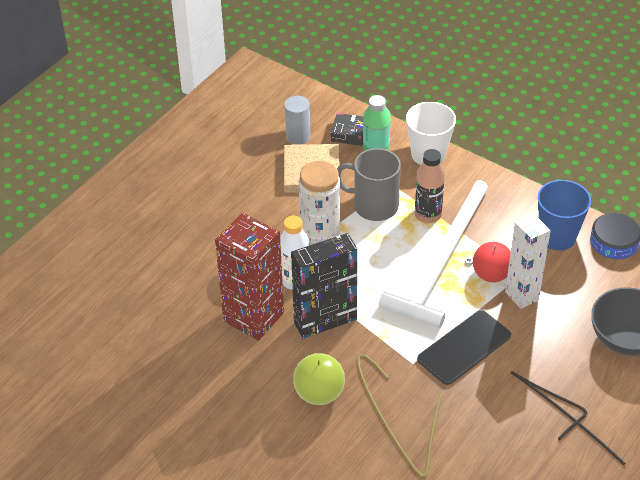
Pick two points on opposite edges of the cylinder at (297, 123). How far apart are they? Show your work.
True span: about 9.2 cm
Opposite edges: (297, 96), (297, 144)
Span in the image = 144 - 96 = 48 px
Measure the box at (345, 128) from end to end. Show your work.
True span: about 5.7 cm
Opposite edges: (332, 127), (362, 131)
Span in the image = sqrt((362 - 332)^2 + (131 - 127)^2) = 30 px
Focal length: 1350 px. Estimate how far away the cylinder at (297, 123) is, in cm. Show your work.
Depth = focal length * true span / span in the image = 1350 * 9.2 / 48 = 258.7 cm
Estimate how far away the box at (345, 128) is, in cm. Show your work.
Depth = focal length * true span / span in the image = 1350 * 5.7 / 30 = 256.5 cm
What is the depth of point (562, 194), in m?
2.35
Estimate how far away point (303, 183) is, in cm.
227.3
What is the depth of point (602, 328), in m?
2.23
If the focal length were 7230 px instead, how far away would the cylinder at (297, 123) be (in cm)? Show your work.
Depth = focal length * true span / span in the image = 7230 * 9.2 / 48 = 1385.8 cm
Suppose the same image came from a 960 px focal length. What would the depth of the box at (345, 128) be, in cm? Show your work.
Depth = focal length * true span / span in the image = 960 * 5.7 / 30 = 182.4 cm
